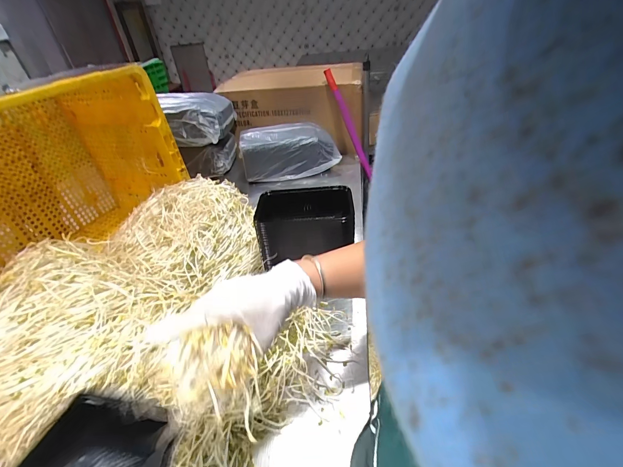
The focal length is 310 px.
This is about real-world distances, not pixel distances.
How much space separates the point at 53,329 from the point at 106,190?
0.597 meters

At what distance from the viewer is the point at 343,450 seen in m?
0.412

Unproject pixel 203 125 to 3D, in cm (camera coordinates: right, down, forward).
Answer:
(-33.2, -32.9, 94.2)

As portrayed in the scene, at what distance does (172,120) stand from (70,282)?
611 millimetres

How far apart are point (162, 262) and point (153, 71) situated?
1516 millimetres

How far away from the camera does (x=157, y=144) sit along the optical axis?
757 millimetres

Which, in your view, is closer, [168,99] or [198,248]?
[198,248]

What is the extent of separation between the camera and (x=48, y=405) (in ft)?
1.320

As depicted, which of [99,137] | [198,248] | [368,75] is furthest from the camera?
[368,75]

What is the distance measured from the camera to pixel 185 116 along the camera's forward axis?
93.9cm

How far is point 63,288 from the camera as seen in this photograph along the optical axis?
49.9cm

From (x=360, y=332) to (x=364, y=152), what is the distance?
0.742m

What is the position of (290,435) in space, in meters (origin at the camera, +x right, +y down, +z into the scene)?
(-0.029, 0.280, 0.430)

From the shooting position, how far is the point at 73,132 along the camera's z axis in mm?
842

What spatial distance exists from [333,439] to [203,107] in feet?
3.077

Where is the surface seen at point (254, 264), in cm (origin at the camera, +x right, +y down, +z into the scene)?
(-12.4, 6.8, 67.3)

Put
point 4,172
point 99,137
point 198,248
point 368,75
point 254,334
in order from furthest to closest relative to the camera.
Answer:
1. point 368,75
2. point 99,137
3. point 4,172
4. point 198,248
5. point 254,334

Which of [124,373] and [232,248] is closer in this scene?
[124,373]

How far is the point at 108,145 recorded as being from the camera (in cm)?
83.6

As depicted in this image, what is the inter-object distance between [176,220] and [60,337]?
0.979ft

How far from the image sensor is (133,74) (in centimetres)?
65.8

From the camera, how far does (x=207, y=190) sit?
0.735 m

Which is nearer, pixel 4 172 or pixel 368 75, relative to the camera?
pixel 4 172
